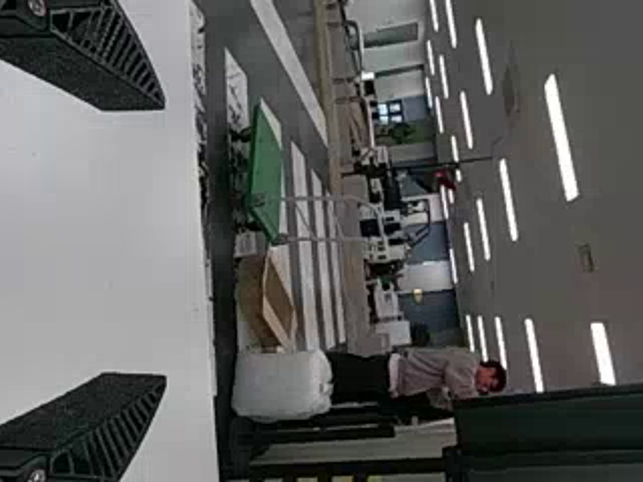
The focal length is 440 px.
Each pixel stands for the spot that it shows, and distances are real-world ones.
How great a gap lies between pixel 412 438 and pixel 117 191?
2536 millimetres

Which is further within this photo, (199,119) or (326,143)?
(326,143)

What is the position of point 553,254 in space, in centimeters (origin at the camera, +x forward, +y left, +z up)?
(495.9, -266.8, -14.9)

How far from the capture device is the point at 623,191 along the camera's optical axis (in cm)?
321.7

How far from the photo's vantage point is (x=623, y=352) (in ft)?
11.36

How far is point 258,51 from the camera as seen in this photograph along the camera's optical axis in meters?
3.80

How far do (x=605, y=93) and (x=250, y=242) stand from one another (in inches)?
117.01

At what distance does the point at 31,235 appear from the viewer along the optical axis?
0.38m

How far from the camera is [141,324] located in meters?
0.52

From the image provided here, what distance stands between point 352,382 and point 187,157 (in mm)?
2886

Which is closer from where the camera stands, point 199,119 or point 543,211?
point 199,119

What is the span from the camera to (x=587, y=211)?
3900 millimetres

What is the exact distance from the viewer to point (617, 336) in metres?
3.54

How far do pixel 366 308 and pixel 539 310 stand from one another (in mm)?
3184

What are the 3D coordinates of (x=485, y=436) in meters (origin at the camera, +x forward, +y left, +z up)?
(1.545, -0.585, -0.701)

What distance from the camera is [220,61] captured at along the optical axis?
2906 mm

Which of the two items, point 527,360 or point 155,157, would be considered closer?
point 155,157

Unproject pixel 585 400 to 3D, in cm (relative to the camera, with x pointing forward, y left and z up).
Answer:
(154.0, -94.7, -57.3)

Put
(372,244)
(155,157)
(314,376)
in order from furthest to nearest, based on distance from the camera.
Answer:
(372,244) > (314,376) > (155,157)

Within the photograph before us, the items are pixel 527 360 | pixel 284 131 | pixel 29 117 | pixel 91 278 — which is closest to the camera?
pixel 29 117

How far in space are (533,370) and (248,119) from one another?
5.32m

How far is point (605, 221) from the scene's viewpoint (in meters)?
3.56

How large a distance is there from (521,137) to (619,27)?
8.911 ft
